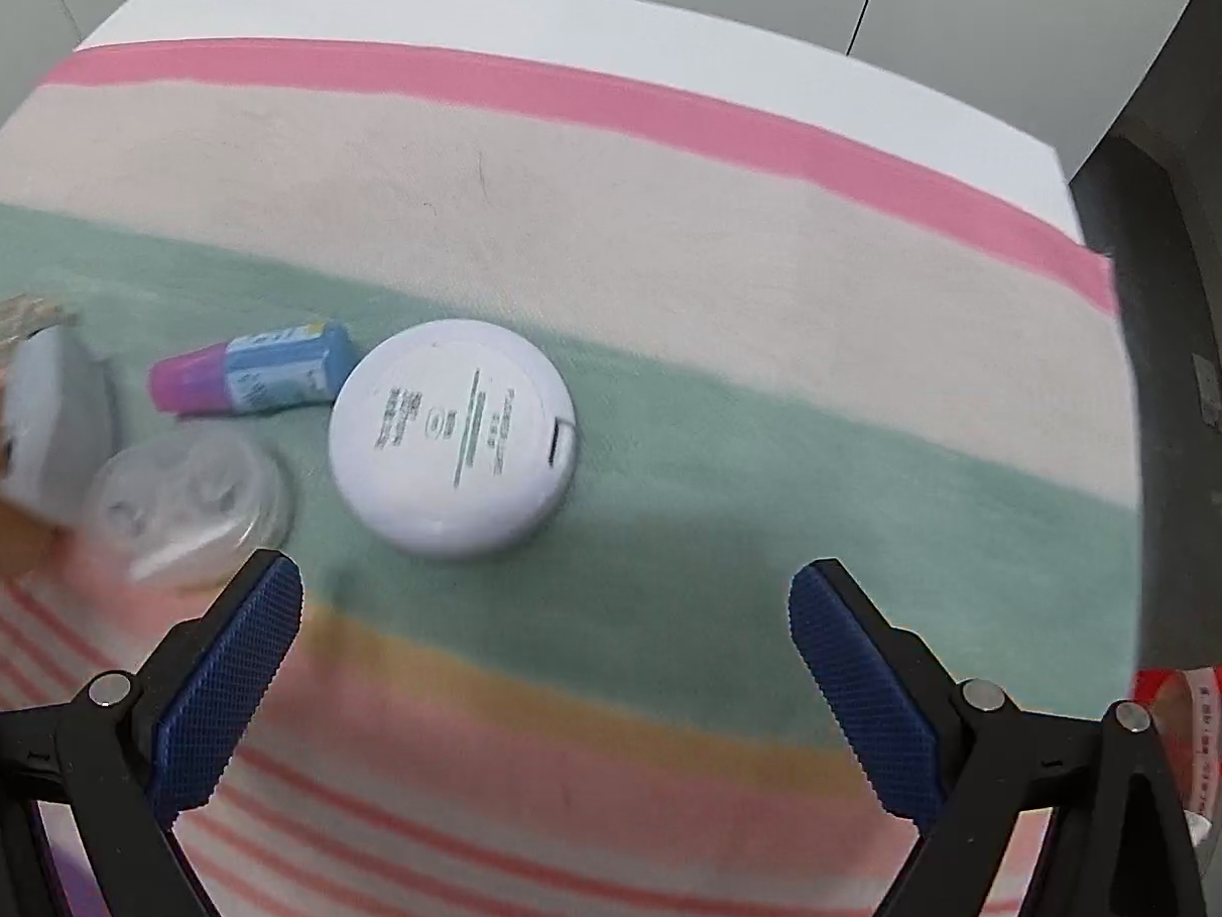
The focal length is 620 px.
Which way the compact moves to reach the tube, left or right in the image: left.
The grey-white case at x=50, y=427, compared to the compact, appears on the left side in the image.
